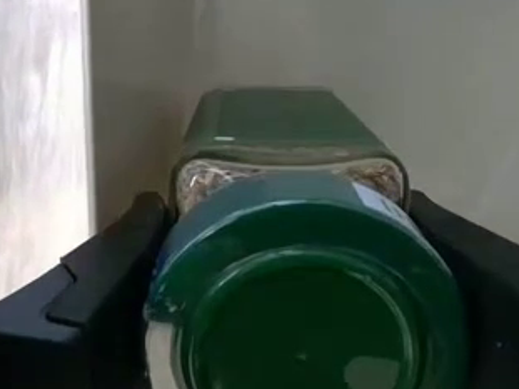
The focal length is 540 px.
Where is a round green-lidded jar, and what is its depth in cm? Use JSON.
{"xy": [309, 324], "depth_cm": 6.4}
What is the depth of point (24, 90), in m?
0.182
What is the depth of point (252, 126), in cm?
10.3
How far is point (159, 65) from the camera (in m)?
0.172
